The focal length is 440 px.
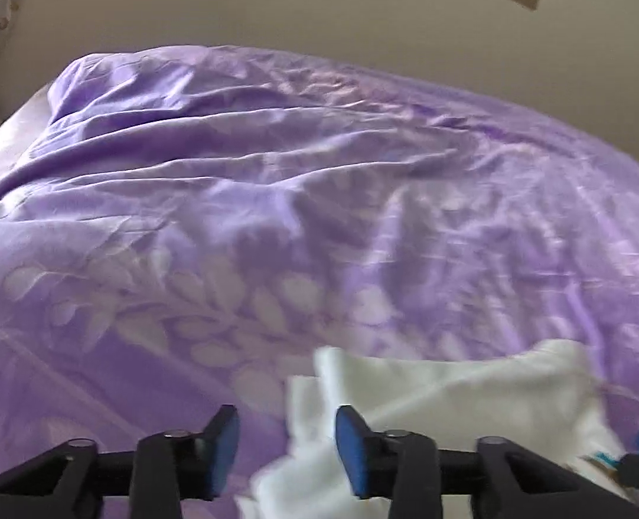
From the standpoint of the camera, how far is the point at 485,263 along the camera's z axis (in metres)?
0.40

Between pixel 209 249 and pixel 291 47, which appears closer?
pixel 209 249

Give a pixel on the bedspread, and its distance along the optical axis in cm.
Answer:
(225, 224), 32.5 cm

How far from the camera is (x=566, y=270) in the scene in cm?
44.1

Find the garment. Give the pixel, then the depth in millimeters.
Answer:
(438, 407), 244 millimeters

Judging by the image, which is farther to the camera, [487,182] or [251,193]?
[487,182]

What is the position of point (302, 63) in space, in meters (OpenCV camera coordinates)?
(-0.027, -0.387, 0.809)

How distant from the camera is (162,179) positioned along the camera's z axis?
0.35 m

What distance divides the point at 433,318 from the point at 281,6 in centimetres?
147.5

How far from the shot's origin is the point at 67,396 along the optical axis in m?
0.19

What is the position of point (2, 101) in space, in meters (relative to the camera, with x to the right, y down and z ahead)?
(-1.235, -0.682, 1.348)

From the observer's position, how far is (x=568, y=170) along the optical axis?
77.0cm

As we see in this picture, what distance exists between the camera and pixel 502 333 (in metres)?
0.33

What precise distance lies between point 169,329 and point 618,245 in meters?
0.62

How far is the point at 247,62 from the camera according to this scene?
713 millimetres

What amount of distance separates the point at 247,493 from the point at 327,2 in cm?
163.5

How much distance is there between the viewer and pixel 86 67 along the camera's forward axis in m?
0.51

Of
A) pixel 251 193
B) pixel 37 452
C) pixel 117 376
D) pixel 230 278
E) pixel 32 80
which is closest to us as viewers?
pixel 37 452

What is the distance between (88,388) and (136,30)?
5.148ft
